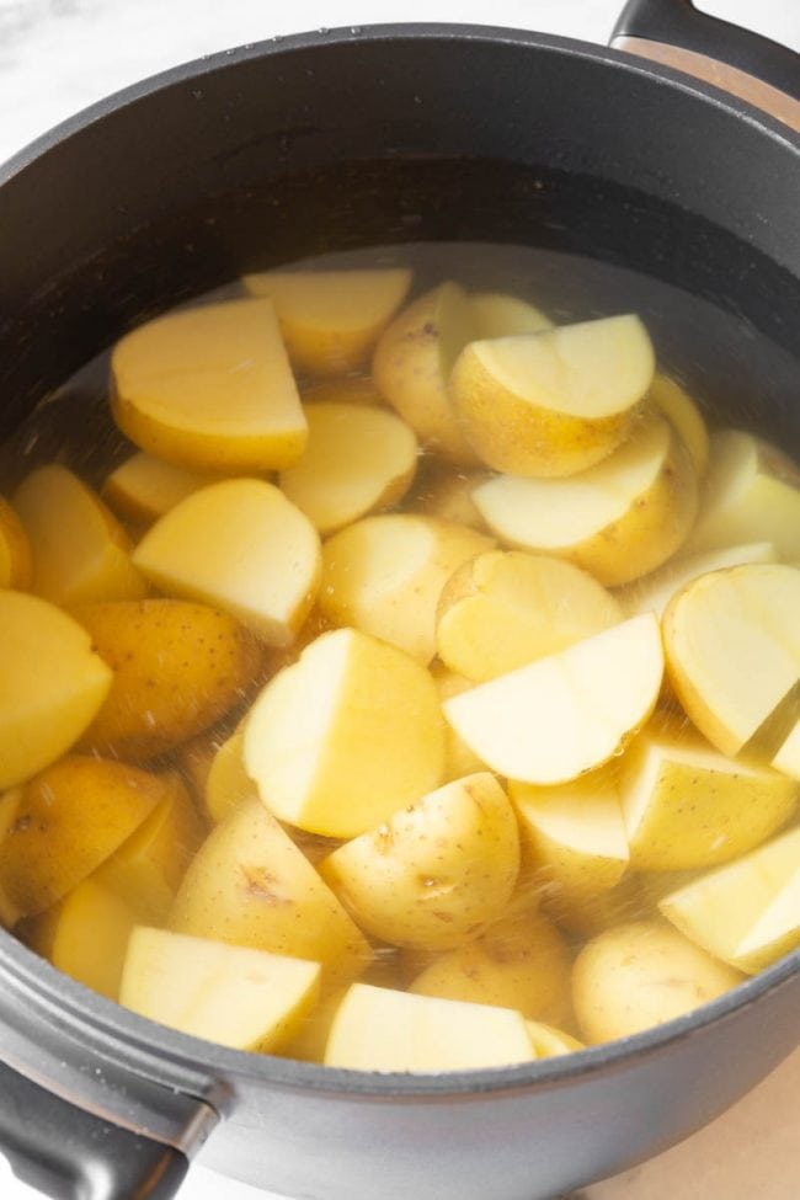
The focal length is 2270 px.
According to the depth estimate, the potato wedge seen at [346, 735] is 50.3 cm from the camera.
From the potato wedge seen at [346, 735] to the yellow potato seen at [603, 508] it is 8.9 cm.
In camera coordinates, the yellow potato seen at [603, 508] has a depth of 54.2 cm.
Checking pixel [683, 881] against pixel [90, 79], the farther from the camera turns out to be pixel [90, 79].
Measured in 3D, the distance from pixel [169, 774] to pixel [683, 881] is 11.9 cm.
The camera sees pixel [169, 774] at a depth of 52.0 cm.
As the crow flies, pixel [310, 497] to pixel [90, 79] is 21.2 cm.
